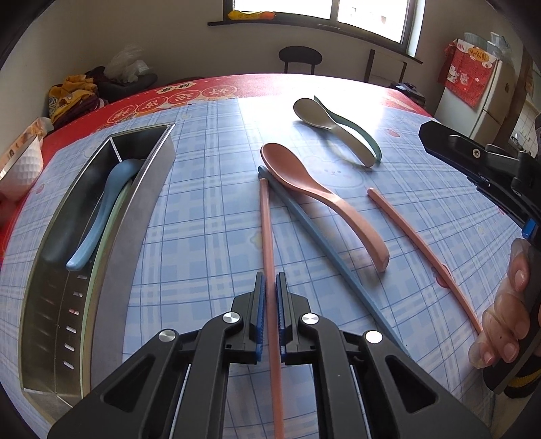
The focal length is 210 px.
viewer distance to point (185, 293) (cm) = 12.4
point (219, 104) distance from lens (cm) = 30.0
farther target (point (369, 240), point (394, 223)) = point (394, 223)
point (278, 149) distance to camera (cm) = 18.6
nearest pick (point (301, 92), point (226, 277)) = point (226, 277)
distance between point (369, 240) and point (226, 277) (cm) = 10.1
